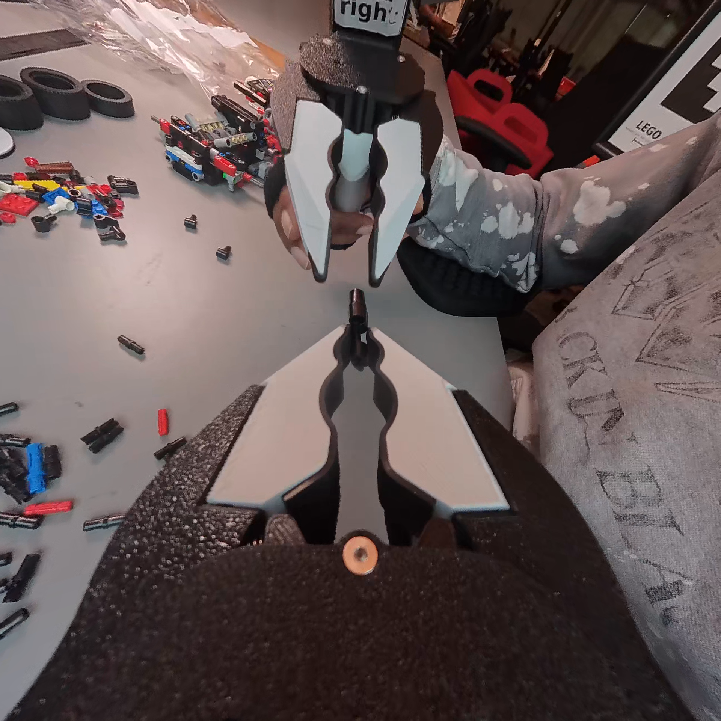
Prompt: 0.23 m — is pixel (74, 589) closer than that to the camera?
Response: yes

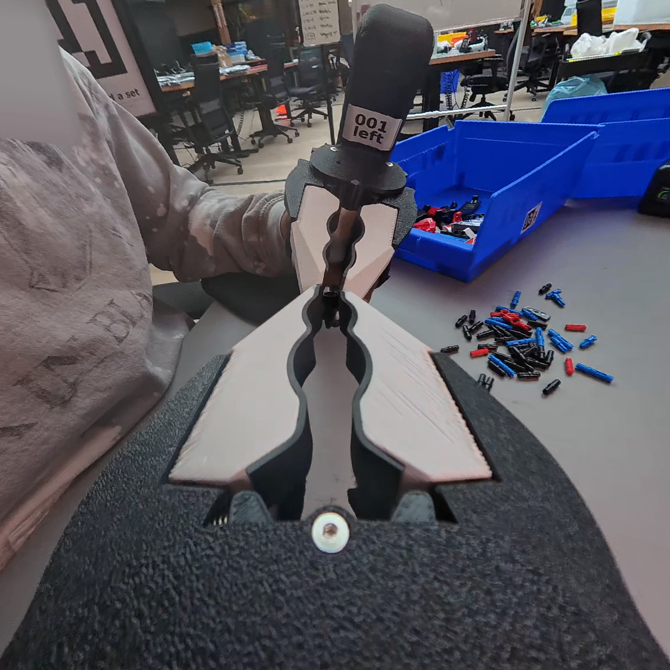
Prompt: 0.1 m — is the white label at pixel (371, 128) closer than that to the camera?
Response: no

